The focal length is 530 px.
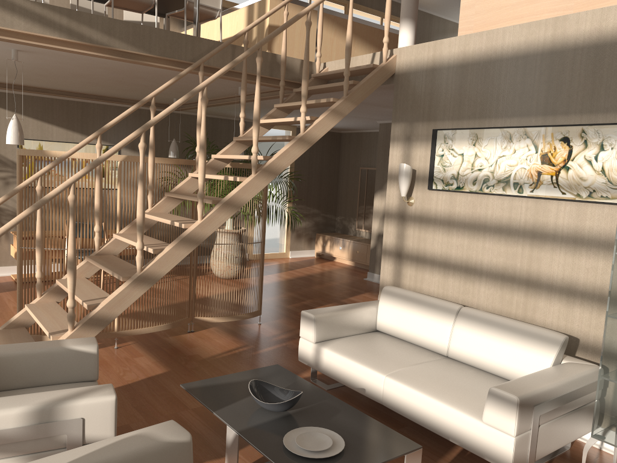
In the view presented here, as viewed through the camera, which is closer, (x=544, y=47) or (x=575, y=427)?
(x=575, y=427)

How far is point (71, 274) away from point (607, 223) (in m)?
3.28

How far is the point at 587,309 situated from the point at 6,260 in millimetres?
6821

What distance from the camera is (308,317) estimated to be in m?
3.87

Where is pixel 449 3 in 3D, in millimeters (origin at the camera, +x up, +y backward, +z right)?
(4562, -10689, 2827)

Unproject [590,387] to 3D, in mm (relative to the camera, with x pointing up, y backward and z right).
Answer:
(-883, -3017, 1590)

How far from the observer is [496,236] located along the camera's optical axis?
3.90 metres

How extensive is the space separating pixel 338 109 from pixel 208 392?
2.42 meters

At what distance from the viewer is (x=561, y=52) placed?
11.5 feet

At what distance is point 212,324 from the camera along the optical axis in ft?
17.8

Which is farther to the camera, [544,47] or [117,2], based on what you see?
[117,2]

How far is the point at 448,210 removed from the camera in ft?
13.9

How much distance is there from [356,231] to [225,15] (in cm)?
457

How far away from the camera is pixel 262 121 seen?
4808 mm

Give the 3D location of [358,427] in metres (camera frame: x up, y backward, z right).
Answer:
(-1.01, -2.76, 0.26)

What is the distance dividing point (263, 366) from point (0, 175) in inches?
187

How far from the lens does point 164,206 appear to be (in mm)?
4499

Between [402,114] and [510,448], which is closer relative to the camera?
[510,448]

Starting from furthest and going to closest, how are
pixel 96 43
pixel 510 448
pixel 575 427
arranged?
pixel 96 43
pixel 575 427
pixel 510 448

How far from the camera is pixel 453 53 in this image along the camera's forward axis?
4163 millimetres

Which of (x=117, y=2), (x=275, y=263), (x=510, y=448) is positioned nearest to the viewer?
(x=510, y=448)

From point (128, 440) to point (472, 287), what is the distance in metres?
2.87

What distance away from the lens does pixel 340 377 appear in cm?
360
